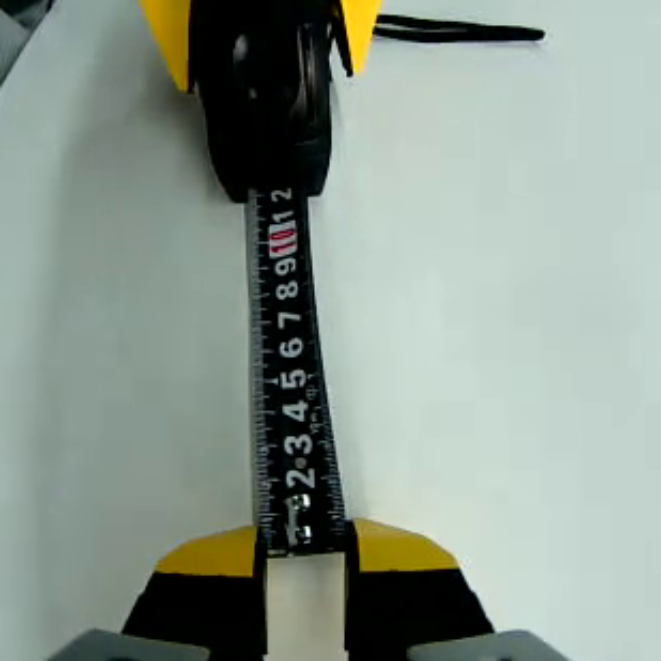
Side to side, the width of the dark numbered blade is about 21mm.
